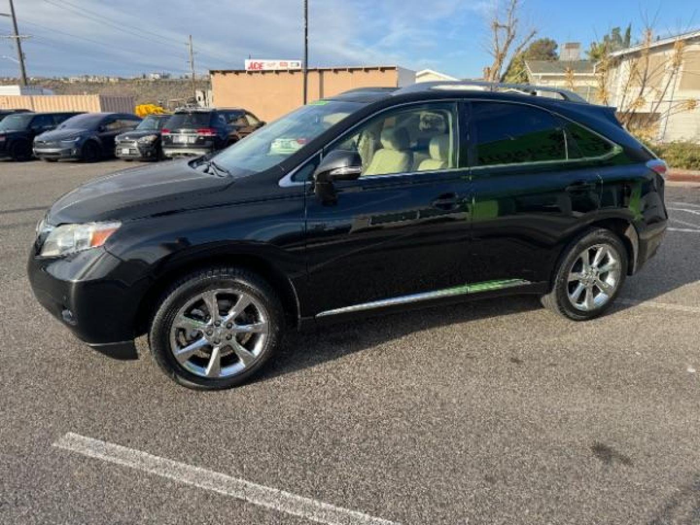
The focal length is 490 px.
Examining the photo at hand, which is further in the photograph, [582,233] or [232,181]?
[582,233]

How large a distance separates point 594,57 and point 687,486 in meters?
29.9

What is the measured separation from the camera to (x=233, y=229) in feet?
9.14

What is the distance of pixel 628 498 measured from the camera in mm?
2209

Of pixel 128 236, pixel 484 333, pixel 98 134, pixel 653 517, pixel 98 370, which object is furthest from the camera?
pixel 98 134

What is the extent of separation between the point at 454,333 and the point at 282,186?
174 cm

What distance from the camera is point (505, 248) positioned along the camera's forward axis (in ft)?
11.6

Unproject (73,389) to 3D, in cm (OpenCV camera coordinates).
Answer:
(-166, 76, 295)

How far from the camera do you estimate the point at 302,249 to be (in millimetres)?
2947

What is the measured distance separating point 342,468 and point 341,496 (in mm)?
178

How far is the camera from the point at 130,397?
288cm

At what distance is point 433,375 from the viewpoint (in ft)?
10.4

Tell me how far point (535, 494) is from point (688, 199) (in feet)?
32.0

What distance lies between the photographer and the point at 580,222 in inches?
147

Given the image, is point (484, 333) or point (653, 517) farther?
point (484, 333)

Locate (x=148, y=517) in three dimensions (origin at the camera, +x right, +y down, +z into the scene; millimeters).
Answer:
(-846, 1071, 2068)

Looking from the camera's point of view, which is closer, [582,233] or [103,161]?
[582,233]

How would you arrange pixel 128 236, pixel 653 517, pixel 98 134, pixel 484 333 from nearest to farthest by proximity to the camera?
pixel 653 517 < pixel 128 236 < pixel 484 333 < pixel 98 134

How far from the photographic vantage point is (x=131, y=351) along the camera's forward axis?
2828 millimetres

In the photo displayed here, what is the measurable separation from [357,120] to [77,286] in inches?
75.5

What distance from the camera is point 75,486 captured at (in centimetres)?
222

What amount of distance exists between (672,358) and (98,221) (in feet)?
12.5

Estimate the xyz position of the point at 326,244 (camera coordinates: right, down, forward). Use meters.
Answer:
(-0.14, -0.11, 3.00)
